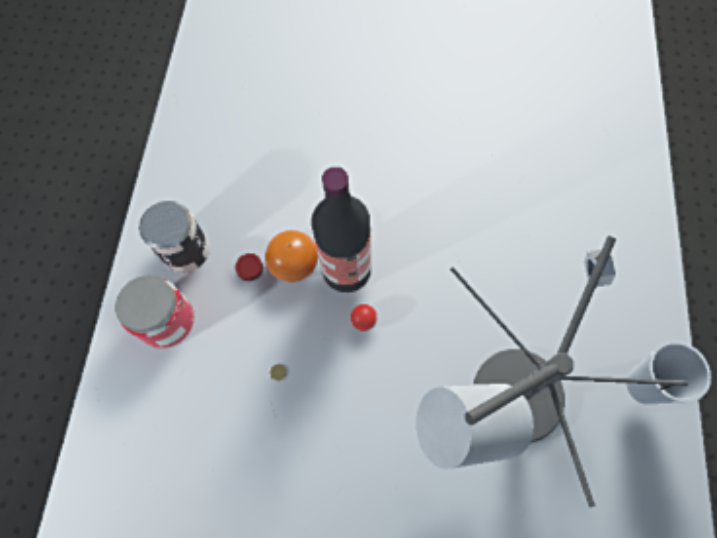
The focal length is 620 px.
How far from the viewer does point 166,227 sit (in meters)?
0.872

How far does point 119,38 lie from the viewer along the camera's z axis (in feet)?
6.591

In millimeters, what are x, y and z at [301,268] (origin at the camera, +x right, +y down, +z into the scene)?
(-82, -2, 900)

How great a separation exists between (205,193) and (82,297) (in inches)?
34.74

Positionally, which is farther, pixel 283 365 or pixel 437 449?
pixel 283 365

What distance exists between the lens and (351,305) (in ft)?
3.086

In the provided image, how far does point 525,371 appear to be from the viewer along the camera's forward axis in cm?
88.6

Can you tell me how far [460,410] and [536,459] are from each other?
0.275 metres

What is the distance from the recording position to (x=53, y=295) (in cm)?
171.8

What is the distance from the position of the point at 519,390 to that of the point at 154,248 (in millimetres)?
528

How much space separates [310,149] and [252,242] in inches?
7.48

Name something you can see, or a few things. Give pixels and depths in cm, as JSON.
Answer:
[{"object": "can", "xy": [174, 236], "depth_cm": 86.6}, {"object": "jar", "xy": [154, 310], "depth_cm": 84.4}, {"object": "cup", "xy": [671, 367], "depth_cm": 79.7}]

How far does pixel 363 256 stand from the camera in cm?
83.2

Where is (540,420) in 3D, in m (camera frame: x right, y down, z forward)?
(0.253, 0.209, 0.863)

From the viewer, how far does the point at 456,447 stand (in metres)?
0.652

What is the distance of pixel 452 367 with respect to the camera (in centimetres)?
90.5
